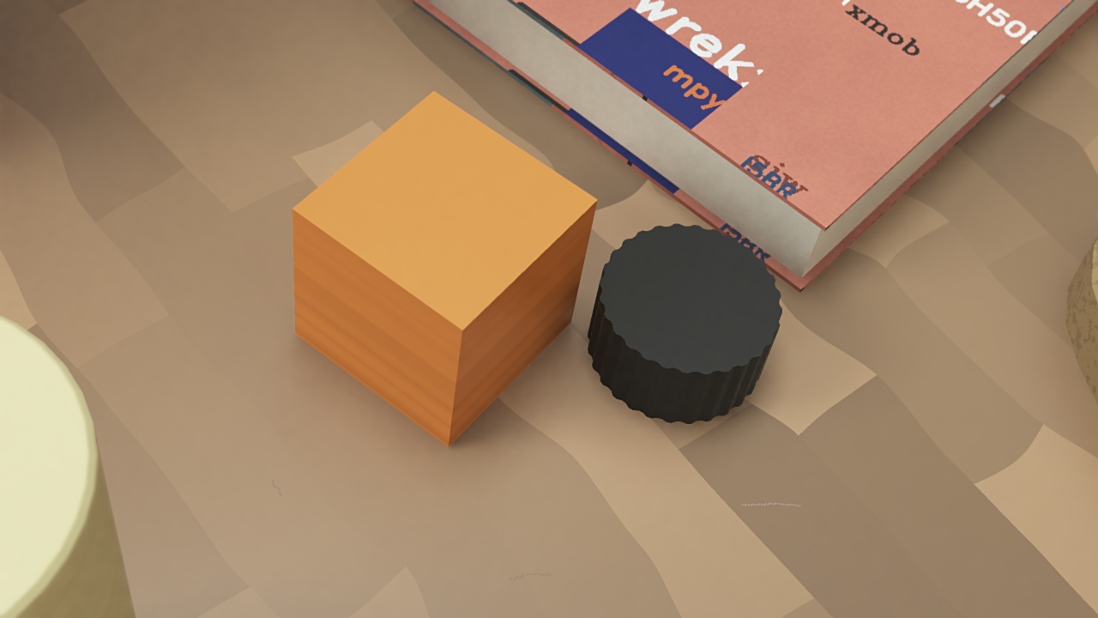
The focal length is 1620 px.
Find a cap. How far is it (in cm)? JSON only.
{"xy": [683, 323], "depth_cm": 26.6}
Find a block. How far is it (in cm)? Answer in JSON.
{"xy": [438, 264], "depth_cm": 24.4}
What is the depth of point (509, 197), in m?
0.253
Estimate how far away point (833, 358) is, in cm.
28.4
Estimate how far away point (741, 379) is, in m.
0.267
